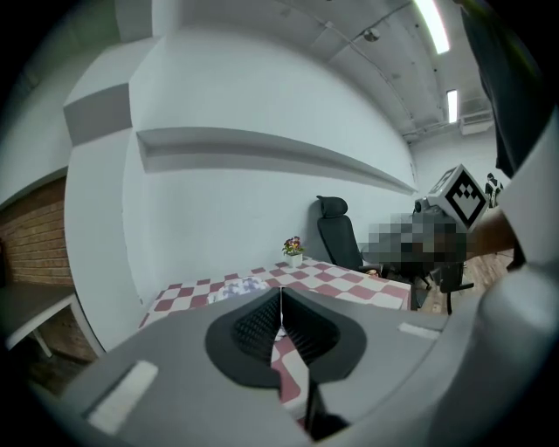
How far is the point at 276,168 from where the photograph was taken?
826 mm

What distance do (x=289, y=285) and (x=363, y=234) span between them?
1.196m

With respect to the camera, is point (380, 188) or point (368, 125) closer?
point (368, 125)

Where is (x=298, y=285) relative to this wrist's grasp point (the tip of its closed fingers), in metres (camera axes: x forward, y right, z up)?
(0.368, 0.066, -0.188)

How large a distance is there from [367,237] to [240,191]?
1.401 meters

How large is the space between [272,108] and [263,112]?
80 mm

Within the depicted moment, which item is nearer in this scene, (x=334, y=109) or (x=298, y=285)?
(x=298, y=285)

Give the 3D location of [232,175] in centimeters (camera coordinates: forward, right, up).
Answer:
(70.0, -26.2, 27.1)

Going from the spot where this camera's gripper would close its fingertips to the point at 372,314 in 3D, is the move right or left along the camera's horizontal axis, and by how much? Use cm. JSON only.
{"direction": "right", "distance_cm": 4.2}

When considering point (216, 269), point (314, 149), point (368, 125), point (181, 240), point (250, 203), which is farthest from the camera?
point (368, 125)

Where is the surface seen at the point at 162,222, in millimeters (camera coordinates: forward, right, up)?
(530, -583, 3)

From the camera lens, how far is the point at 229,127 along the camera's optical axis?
534mm

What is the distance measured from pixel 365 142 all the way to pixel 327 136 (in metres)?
0.673

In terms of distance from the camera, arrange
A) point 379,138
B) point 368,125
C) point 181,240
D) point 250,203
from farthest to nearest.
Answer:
point 379,138
point 368,125
point 250,203
point 181,240

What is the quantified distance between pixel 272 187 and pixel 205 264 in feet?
1.940

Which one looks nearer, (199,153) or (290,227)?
(199,153)

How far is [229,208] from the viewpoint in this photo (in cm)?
68.9

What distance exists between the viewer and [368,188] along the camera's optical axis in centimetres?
137.6

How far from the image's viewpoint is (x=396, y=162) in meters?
1.627

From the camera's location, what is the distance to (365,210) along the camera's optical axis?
131.6cm

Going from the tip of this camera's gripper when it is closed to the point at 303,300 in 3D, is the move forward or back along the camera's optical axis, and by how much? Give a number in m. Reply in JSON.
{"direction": "back", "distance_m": 0.026}

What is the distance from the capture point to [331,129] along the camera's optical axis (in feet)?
2.833

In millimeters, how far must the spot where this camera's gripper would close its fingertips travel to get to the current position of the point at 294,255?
559

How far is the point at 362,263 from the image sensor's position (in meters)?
0.955

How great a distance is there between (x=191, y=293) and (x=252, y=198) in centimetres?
56.7

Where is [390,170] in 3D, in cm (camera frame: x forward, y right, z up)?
(145.2, 157.2, 73.5)

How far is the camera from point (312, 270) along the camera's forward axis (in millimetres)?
600
